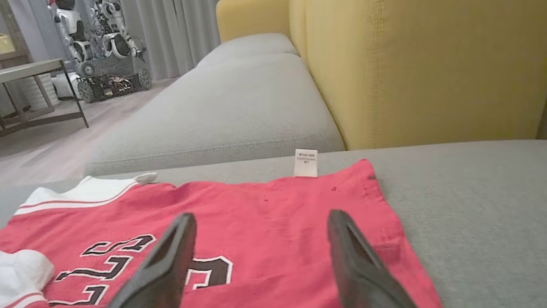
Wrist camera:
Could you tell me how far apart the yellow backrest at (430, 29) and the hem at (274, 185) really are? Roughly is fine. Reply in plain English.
About 35 centimeters.
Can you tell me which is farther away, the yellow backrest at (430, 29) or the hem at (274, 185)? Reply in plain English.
The yellow backrest, by depth.
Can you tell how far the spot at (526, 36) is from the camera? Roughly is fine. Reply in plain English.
Depth: 51 centimeters.
